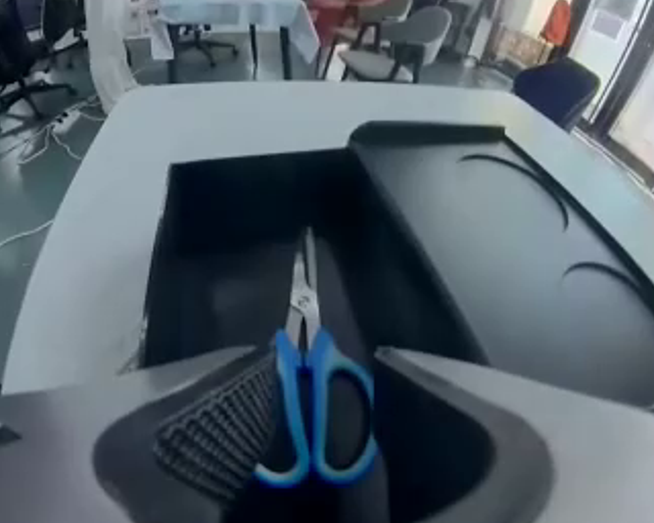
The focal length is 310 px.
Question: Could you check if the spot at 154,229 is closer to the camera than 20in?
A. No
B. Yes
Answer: B. Yes

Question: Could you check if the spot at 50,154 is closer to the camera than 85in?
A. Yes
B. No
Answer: A. Yes

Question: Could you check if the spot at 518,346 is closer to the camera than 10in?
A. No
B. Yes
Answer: B. Yes

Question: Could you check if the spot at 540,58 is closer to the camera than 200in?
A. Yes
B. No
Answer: A. Yes

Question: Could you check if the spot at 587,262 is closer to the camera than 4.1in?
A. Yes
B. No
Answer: B. No

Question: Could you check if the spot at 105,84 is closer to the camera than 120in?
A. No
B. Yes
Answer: B. Yes

